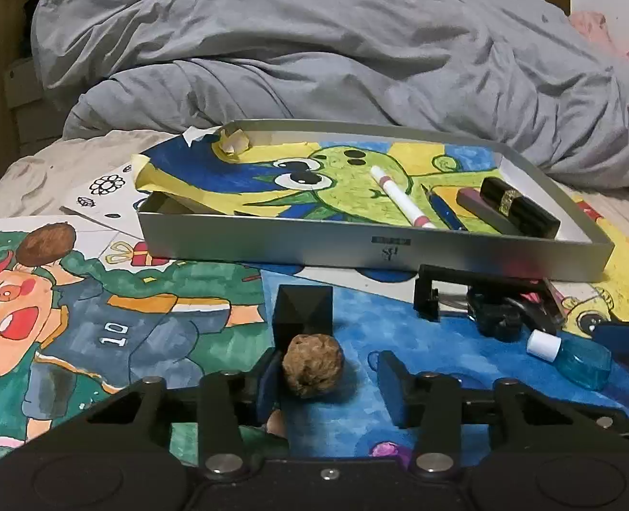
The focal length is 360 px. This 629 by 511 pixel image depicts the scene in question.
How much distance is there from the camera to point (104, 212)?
0.283m

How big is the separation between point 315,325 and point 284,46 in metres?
0.440

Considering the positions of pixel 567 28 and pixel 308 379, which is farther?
pixel 567 28

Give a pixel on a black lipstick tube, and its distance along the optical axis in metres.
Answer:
(518, 206), 0.246 metres

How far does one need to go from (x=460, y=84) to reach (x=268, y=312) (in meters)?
0.387

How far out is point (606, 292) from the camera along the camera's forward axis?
209 mm

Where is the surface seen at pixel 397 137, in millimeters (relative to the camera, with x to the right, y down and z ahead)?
(100, -146, 418)

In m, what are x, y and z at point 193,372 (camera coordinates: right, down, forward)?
(-0.059, 0.056, 0.161)

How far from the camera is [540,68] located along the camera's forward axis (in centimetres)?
42.8

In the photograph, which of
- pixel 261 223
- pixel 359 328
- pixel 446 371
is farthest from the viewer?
pixel 261 223

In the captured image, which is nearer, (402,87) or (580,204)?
(580,204)

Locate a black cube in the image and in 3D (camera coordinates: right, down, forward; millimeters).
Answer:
(302, 311), at (-6, 26, 165)

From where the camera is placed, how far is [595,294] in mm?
208

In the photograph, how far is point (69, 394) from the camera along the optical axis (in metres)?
0.137

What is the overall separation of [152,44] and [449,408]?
0.633 m

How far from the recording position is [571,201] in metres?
0.268

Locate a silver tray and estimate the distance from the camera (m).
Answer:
(277, 249), 0.225 m

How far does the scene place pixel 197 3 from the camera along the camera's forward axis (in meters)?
0.447

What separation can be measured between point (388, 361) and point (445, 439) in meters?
0.059

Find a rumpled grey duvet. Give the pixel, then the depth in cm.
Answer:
[326,38], 42.8 cm

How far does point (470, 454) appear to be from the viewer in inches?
4.77

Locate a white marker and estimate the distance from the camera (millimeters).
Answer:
[400, 196], 293 millimeters

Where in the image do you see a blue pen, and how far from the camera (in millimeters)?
[444, 210], 287 millimeters
